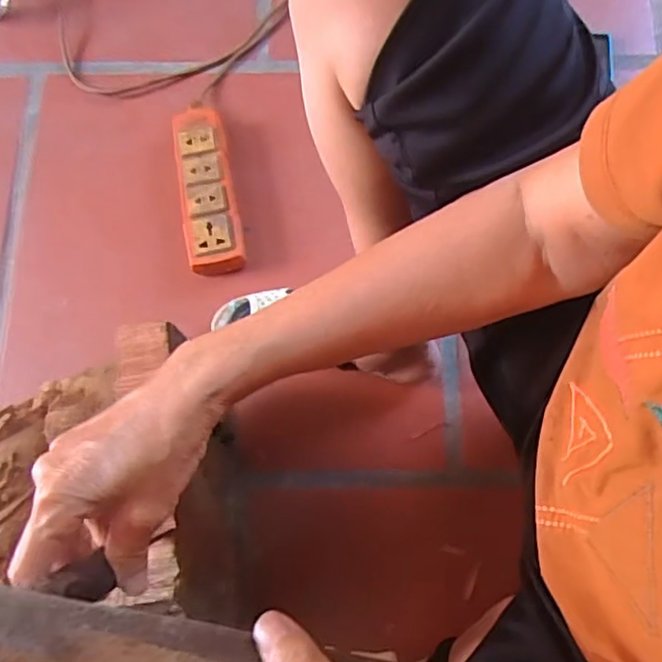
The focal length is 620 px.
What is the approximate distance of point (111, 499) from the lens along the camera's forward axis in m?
0.318

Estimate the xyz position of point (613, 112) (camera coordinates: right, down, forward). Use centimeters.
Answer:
(12.5, -9.7, 27.0)

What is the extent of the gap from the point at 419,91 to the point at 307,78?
0.080 m

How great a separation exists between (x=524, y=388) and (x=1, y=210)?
676 millimetres

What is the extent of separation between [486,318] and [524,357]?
0.293 feet

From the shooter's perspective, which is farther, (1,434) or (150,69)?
(150,69)

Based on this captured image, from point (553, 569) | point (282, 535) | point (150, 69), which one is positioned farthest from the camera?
point (150, 69)

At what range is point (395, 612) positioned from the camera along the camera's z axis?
601 mm

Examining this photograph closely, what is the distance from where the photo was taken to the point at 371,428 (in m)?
0.657

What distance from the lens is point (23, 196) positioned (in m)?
0.779

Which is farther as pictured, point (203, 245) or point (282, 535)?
point (203, 245)

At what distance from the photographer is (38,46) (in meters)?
0.895

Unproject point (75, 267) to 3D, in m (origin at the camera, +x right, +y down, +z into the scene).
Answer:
(-0.298, -0.074, 0.757)

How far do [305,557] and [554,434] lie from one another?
34.6cm

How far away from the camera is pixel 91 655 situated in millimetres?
266

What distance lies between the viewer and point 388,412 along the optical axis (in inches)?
26.26

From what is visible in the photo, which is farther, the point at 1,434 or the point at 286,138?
the point at 286,138

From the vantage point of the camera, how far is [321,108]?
0.381m

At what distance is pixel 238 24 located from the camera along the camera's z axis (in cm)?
88.3

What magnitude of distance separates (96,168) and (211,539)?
492 millimetres

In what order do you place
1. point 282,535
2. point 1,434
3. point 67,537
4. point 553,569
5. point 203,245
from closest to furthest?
point 67,537 < point 553,569 < point 1,434 < point 282,535 < point 203,245

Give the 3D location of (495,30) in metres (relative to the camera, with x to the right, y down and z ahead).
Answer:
(0.082, -0.150, 0.309)

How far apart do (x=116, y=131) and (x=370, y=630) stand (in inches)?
25.56
